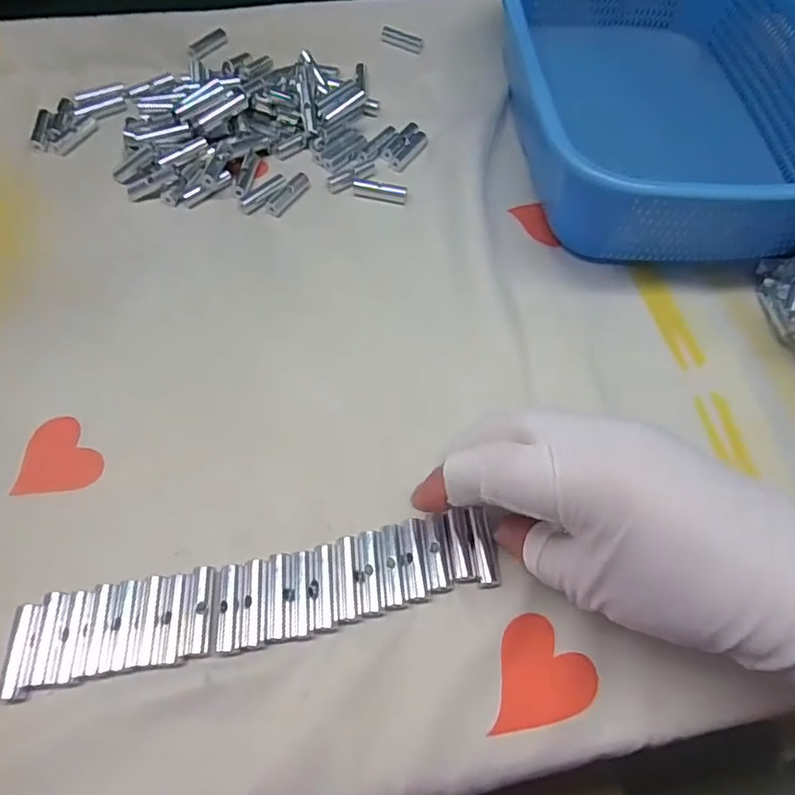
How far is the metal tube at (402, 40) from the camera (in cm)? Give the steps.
Edge pixels: (380, 33), (423, 47)
Real span ≈ 3.6 cm
Span in pixels = √((423 − 380)² + (47 − 33)²) = 45 px
Focal length ≈ 560 px
Distance = focal length × real span / span in pixels = 560 × 3.6 / 45 = 44.8 cm
